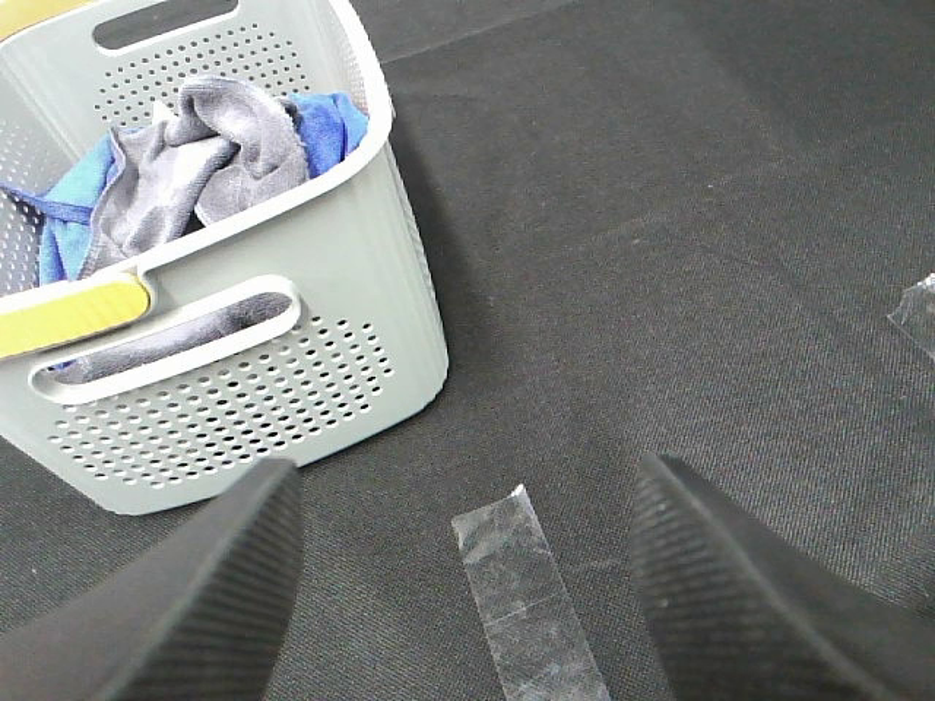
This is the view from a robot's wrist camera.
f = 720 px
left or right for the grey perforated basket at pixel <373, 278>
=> left
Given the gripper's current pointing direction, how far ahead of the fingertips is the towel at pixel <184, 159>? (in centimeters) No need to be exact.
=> 39
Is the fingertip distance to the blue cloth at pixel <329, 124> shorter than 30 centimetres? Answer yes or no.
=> no
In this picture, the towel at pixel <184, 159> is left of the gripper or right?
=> left
